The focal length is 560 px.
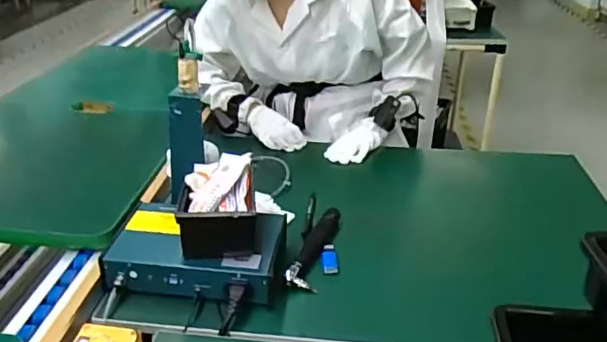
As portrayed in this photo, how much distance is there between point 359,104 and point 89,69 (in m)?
1.010

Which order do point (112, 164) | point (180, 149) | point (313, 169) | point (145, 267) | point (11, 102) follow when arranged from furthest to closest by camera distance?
point (112, 164), point (11, 102), point (313, 169), point (180, 149), point (145, 267)

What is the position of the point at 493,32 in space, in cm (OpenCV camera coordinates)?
(71.7, -52.3, 212.8)

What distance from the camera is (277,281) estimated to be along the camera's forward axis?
77.9 centimetres

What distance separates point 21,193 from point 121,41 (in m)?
0.634

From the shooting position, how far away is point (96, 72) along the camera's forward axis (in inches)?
72.48

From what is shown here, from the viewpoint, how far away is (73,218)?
201.8 cm

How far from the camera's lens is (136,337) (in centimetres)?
66.2

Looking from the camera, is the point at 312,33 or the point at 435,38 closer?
the point at 312,33

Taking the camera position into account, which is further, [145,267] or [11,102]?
[11,102]

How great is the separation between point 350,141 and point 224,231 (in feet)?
1.643

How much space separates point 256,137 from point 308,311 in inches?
21.03

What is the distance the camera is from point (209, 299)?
2.497ft

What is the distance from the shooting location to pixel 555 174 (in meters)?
1.145

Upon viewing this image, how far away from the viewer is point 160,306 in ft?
2.501

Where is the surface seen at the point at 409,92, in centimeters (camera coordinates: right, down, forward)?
(23.2, -17.0, 123.0)

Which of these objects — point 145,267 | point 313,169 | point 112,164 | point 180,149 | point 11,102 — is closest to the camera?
point 145,267

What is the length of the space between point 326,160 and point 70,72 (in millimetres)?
1074

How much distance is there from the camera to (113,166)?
200.9cm

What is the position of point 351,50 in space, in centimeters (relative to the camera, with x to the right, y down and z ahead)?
(10.0, -25.1, 117.5)

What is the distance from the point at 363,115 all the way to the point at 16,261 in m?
0.912

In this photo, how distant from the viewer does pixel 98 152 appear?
197.4 cm

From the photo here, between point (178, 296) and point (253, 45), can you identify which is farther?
point (253, 45)
